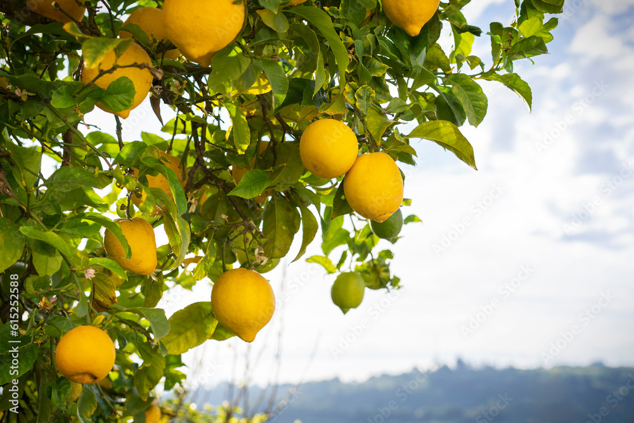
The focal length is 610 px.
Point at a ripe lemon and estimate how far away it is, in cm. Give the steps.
Location: (130, 72)
Edges: (81, 78), (151, 72)
Apparent span = sqrt((151 - 81)^2 + (78 - 72)^2) = 70 px
True span: about 7.0 cm
Depth = focal length * true span / apparent span = 610 * 7.0 / 70 = 61.0 cm
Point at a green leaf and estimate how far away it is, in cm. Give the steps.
Location: (328, 35)
Edges: (305, 6), (345, 84)
Apparent span = sqrt((345 - 305)^2 + (84 - 6)^2) = 88 px
True span: about 8.5 cm
Depth = focal length * true span / apparent span = 610 * 8.5 / 88 = 58.9 cm
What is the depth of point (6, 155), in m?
0.650
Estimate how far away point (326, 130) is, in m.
0.616
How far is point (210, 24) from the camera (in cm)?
54.6
